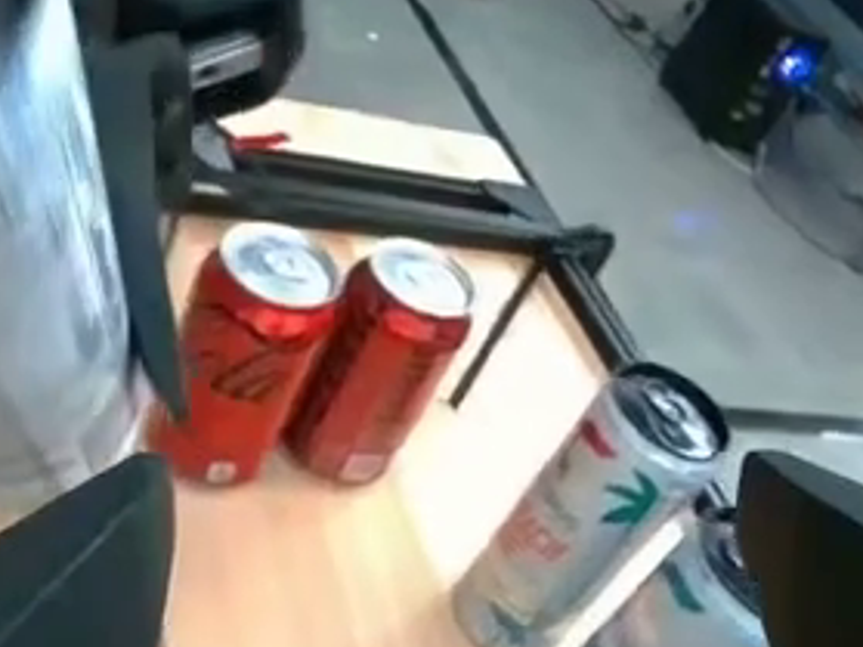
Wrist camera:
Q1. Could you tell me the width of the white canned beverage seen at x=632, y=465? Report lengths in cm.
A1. 5.0 centimeters

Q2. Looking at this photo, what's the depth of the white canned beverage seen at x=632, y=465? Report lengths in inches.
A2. 15.7 inches

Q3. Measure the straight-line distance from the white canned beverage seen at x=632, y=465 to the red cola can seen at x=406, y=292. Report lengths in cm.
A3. 12.8 centimeters

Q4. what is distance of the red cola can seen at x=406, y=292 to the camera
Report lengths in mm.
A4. 458 millimeters

